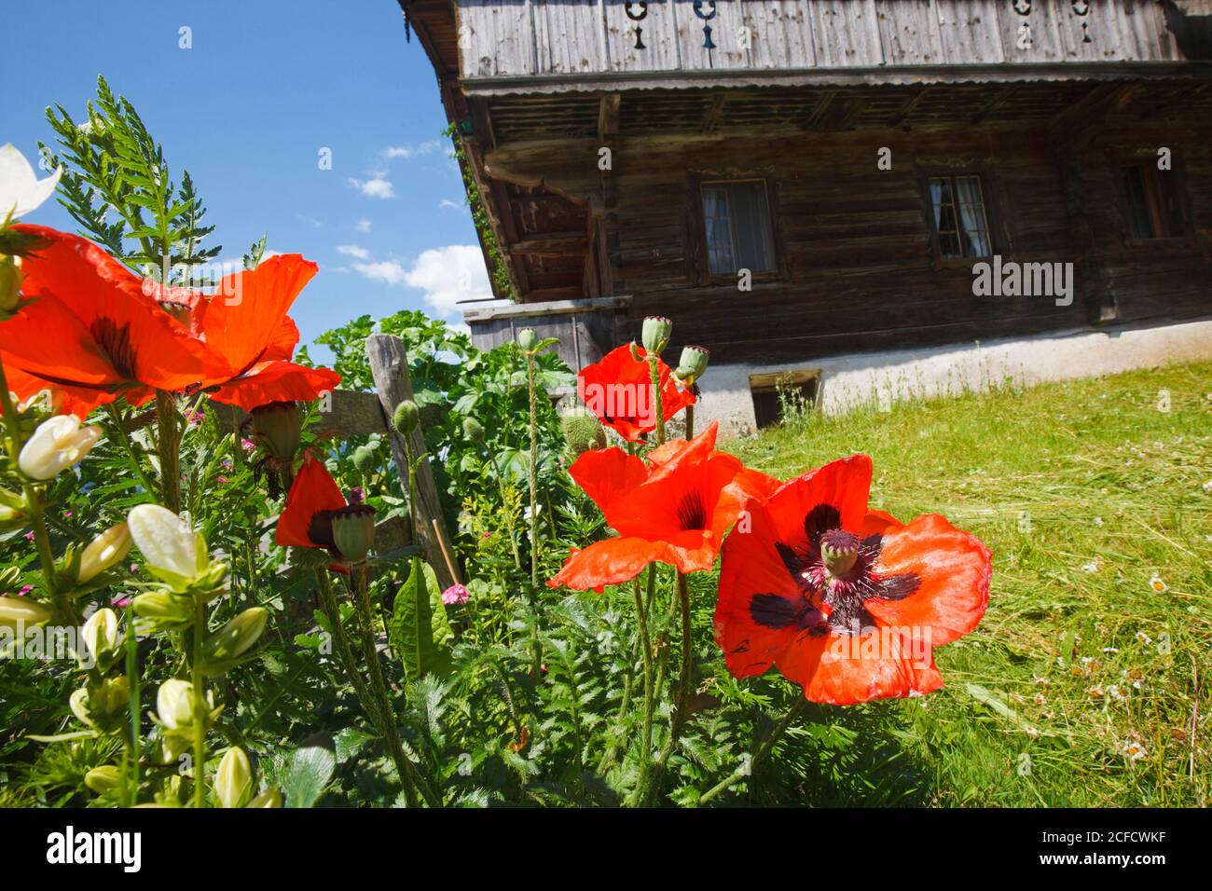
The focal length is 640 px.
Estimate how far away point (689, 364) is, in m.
0.978
